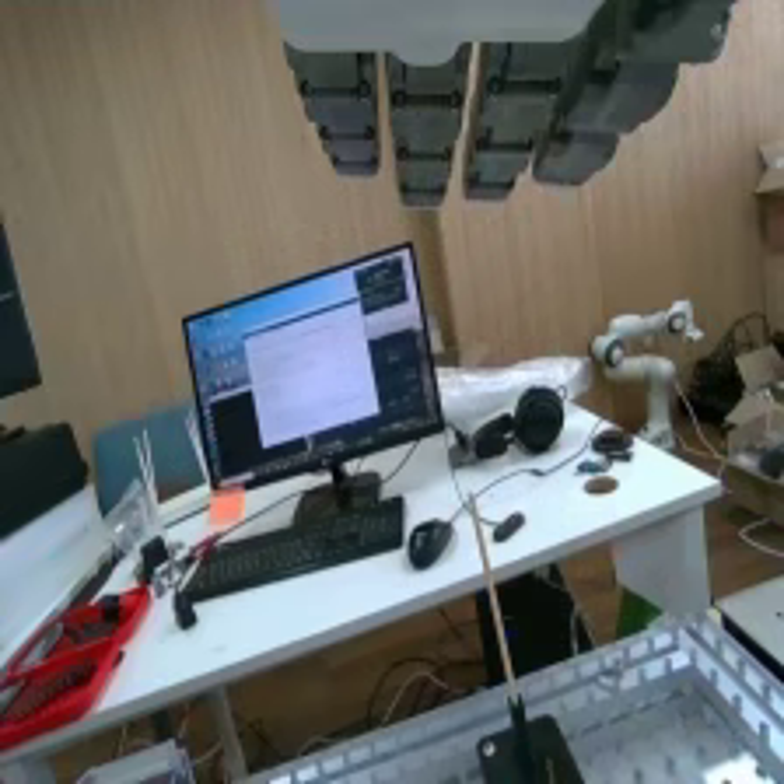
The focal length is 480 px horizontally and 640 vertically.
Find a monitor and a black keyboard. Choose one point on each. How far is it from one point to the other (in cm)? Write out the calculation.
Monitor: at (327, 369), depth ≈ 107.3 cm
Black keyboard: at (348, 537), depth ≈ 92.4 cm
Offset across the image ≈ 25.6 cm
Depth offset = 107.3 − 92.4 = 14.9 cm
Total distance = √(offset across the image² + depth offset²) = √(25.6² + 14.9²) = 29.6 cm
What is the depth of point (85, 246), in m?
2.714
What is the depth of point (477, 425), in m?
1.157
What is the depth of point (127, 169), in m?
2.685
